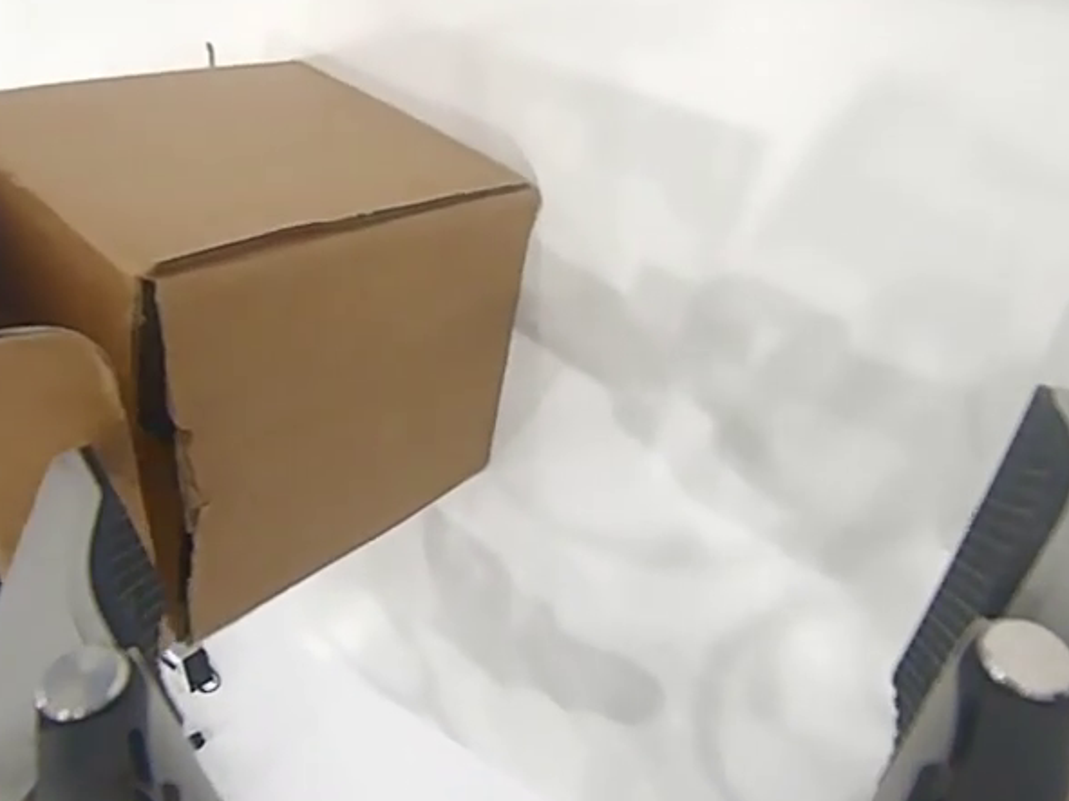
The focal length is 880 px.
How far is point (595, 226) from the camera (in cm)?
16.4
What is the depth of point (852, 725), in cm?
16.8
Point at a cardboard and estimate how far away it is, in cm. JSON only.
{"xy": [241, 281], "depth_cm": 12.2}
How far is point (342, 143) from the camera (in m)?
0.159
